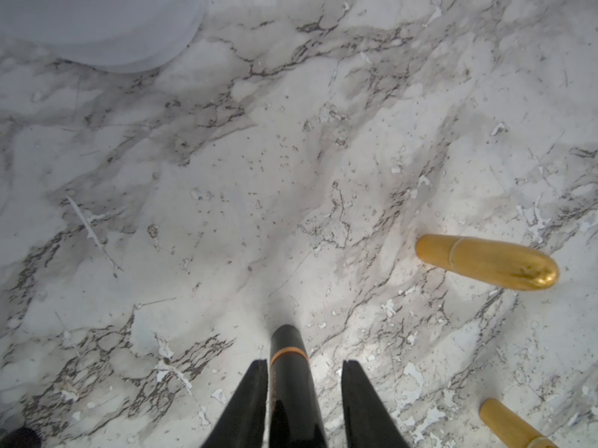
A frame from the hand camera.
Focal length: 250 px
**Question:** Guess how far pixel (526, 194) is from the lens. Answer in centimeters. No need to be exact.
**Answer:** About 17 cm.

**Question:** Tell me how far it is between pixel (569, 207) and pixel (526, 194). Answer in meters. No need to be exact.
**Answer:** About 0.04 m.

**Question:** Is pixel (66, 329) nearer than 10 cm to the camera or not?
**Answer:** No.

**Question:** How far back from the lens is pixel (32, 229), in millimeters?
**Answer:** About 135 mm.

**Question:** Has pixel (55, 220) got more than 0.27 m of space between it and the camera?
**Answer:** No.

